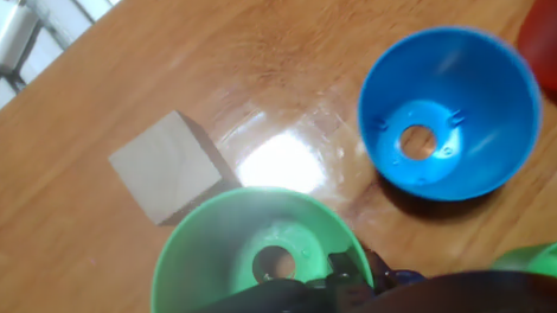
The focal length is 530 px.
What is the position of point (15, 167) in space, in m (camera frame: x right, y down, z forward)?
(-0.178, 0.008, 0.360)

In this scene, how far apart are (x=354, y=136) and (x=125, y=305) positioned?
0.592 ft

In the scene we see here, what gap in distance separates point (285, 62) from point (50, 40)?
0.545 ft

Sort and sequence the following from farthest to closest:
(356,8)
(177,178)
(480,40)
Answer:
(356,8) > (177,178) > (480,40)

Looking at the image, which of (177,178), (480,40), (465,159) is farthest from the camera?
(465,159)

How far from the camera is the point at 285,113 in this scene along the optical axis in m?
0.341

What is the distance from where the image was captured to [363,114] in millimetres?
251

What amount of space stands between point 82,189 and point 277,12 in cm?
17.4

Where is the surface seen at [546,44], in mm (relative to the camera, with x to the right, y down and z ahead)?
(137, -57, 277)

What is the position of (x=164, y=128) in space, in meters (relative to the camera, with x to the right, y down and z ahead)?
(-0.064, -0.015, 0.296)

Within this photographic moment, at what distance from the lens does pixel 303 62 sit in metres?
0.343

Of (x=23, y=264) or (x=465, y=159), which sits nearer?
(x=465, y=159)

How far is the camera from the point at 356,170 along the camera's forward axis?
0.332 meters

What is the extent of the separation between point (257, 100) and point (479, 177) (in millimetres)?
145

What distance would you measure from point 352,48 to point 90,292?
22.9 centimetres

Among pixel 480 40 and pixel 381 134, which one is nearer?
pixel 480 40

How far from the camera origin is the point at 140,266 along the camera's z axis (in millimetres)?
343

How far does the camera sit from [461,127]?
321mm

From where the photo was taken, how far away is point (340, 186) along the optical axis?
0.332 metres

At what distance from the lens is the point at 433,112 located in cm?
32.6

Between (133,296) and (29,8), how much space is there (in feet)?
0.699

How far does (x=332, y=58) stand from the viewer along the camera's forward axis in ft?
1.118
